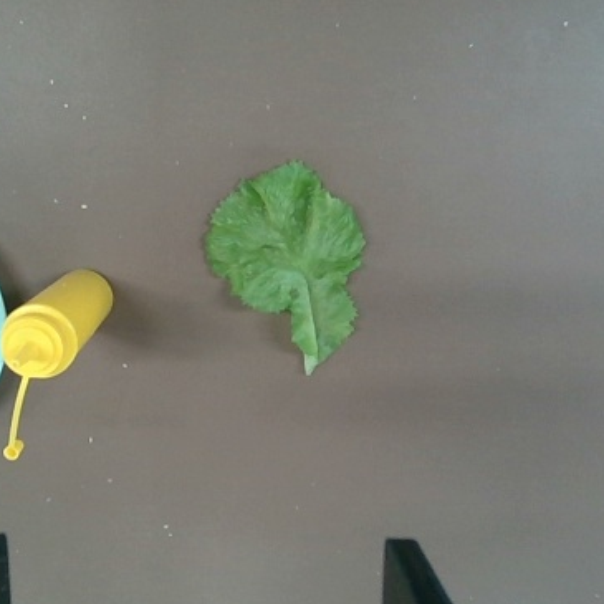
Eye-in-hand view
If the photo were rotated 90 degrees counterclockwise, would the green lettuce leaf seen at (285, 242) appear below or above the yellow squeeze bottle seen at (47, 333)? -> Above
Looking from the camera, where would a wedge on the green lettuce leaf seen at (285, 242) stop it from drifting sideways into the yellow squeeze bottle seen at (47, 333), left or right? -> Left
Tearing strips off a print of this image starting at its bottom, which of the yellow squeeze bottle seen at (47, 333) or the green lettuce leaf seen at (285, 242) is torn away first? -> The yellow squeeze bottle
